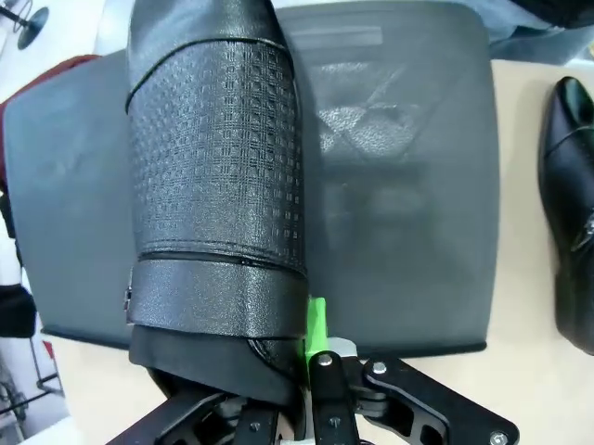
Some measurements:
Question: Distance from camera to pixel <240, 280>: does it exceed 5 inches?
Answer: no

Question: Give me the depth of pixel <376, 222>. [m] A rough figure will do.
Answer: 0.21 metres

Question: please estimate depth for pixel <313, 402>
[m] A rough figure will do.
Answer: 0.09 metres

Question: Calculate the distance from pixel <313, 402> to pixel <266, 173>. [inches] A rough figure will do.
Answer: 3 inches

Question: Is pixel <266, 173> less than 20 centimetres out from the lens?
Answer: yes

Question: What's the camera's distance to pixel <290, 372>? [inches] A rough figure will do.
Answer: 4 inches

